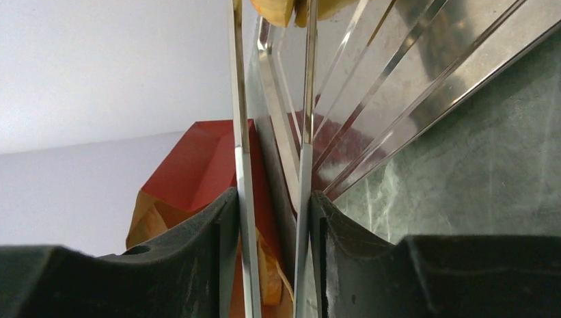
Query: Tell me how far into the scene the spot at pixel (x=550, y=16) sits, measured from the camera. Measure in centimetres.
Result: The camera is separated from the spot at pixel (x=550, y=16) by 7.6 centimeters.
Query: Is the spot at pixel (x=16, y=81) farther from the camera than the spot at pixel (x=288, y=35), or is it the other way around?
Result: Comparing how far the spot at pixel (x=16, y=81) and the spot at pixel (x=288, y=35) are from the camera, the farther is the spot at pixel (x=16, y=81).
Query: What's the range from the camera to the spot at pixel (x=488, y=84), in centimetres?
Result: From the lens, the spot at pixel (x=488, y=84) is about 9.8 centimeters away.
Query: Work out how far the spot at pixel (x=193, y=147) is from the camera's viewpoint. Measure in centimetres.
Result: The scene depth at the spot at pixel (x=193, y=147) is 46.7 centimeters.
Query: Give me the direct distance from the spot at pixel (x=488, y=84) to the spot at pixel (x=288, y=35). Measure in centimetres.
Result: The real-world distance between the spot at pixel (x=488, y=84) and the spot at pixel (x=288, y=35) is approximately 23.4 centimeters.
